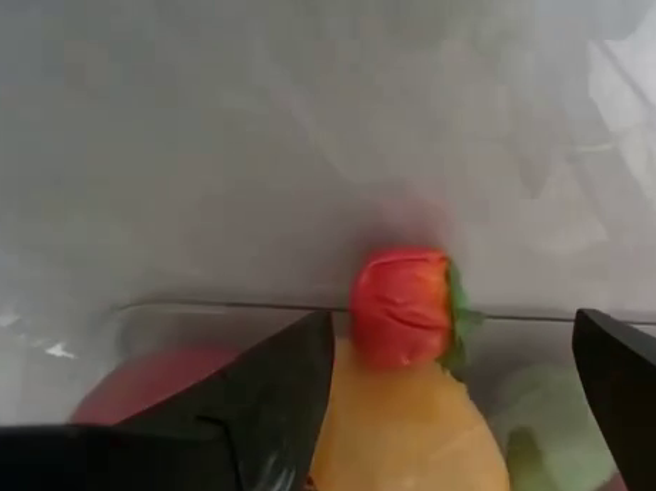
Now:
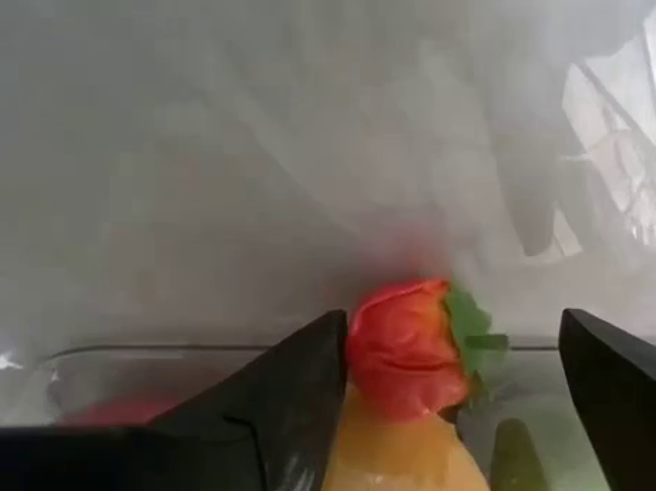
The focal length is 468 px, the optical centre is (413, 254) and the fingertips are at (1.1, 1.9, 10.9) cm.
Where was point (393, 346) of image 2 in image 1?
[397, 302]
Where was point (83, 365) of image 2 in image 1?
[145, 316]
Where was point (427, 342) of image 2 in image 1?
[427, 305]
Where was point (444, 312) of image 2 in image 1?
[445, 282]
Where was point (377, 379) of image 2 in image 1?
[382, 328]
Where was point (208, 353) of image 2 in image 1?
[246, 310]
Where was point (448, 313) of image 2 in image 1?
[449, 284]
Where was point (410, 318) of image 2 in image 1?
[415, 281]
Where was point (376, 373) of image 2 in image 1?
[381, 322]
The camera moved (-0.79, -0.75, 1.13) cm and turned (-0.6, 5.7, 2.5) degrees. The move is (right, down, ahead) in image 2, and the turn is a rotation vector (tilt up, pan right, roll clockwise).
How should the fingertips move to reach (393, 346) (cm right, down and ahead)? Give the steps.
In image 1: (397, 302)
Lens distortion: small
Corrected for the turn = (397, 302) rotated by (0.6, -5.7, -2.5) degrees = (352, 299)
Shift in y = 299 - 346 = -47 px
Pixels from centre = 299 - 254 = 45 px
Depth = (focal length * move down - pixels from centre * move ahead) / shift = (468 * (-0.75) - 45 * 1.13) / (-47) = (-351 - 50.85) / (-47) = -401.85 / (-47) = 8.6 cm
Right of the camera = (x - centre x) * depth / focal length = (393 - 413) * 8.6 / 468 = -0.4 cm
Down from the camera = (y - centre y) * depth / focal length = (346 - 254) * 8.6 / 468 = 1.7 cm
Offset = (right, down, depth) - fingertips = (-0.4, 1.7, 8.6) - (1.1, 1.9, 10.9) = (-1.5, -0.2, -2.3) cm
Is that point where the fingertips would close? yes
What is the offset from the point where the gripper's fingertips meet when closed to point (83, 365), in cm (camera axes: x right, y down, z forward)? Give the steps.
In image 1: (145, 316)
Lens distortion: small
Corrected for the turn = (145, 316) rotated by (0.6, -5.7, -2.5) degrees = (83, 328)
Shift in y = 328 - 365 = -37 px
Pixels from centre = 328 - 254 = 74 px
Depth = (focal length * move down - pixels from centre * move ahead) / shift = (468 * (-0.75) - 74 * 1.13) / (-37) = (-351 - 83.62) / (-37) = -434.62 / (-37) = 11.7 cm
Right of the camera = (x - centre x) * depth / focal length = (83 - 413) * 11.7 / 468 = -8.2 cm
Down from the camera = (y - centre y) * depth / focal length = (365 - 254) * 11.7 / 468 = 2.8 cm
Offset = (right, down, depth) - fingertips = (-8.2, 2.8, 11.7) - (1.1, 1.9, 10.9) = (-9.3, 0.9, 0.8) cm
Is that point where the fingertips would close? no
